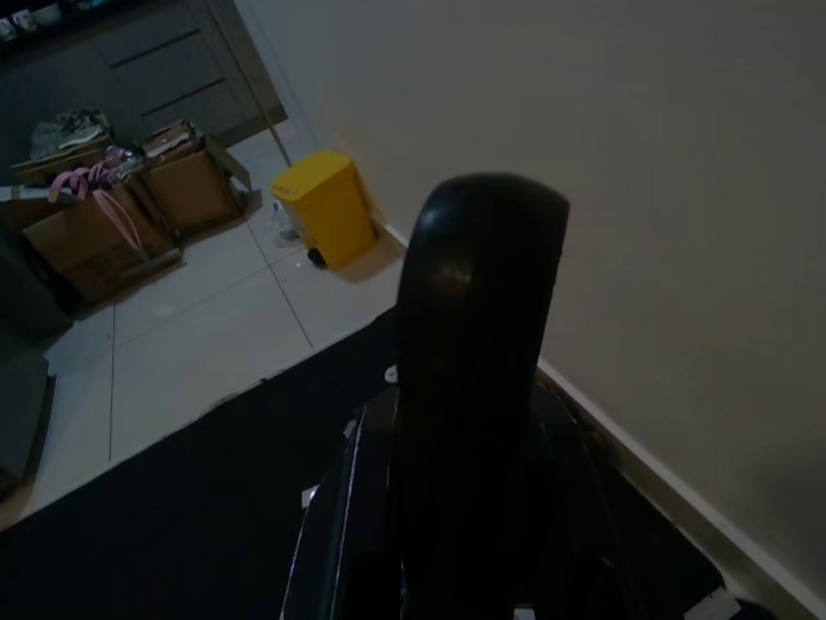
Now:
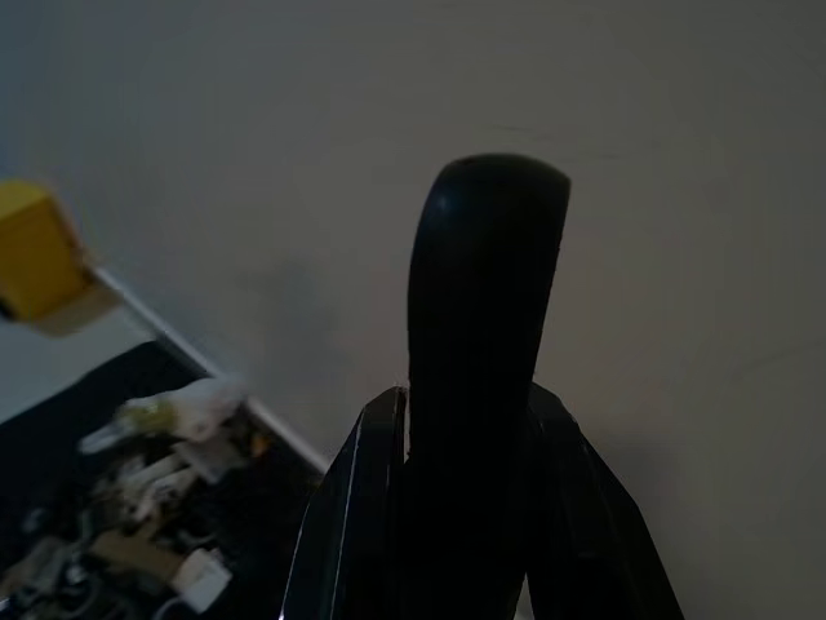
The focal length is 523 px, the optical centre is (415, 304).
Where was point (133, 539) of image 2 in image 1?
hidden
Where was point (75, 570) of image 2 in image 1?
hidden
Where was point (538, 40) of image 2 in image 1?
out of view
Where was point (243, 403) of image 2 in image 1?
hidden
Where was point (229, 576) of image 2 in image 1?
hidden
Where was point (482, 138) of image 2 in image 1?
out of view
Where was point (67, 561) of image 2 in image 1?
hidden
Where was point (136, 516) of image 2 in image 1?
hidden
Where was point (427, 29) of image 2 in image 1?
out of view
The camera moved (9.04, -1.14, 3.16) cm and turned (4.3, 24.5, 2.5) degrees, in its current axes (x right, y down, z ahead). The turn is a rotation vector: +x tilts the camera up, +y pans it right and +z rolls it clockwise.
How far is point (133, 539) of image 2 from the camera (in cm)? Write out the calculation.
Same point in image 1: hidden, so can't triangulate
Depth ~ 78.3 cm
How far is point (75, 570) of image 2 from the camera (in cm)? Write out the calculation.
Same point in image 1: hidden, so can't triangulate
Depth ~ 76.6 cm
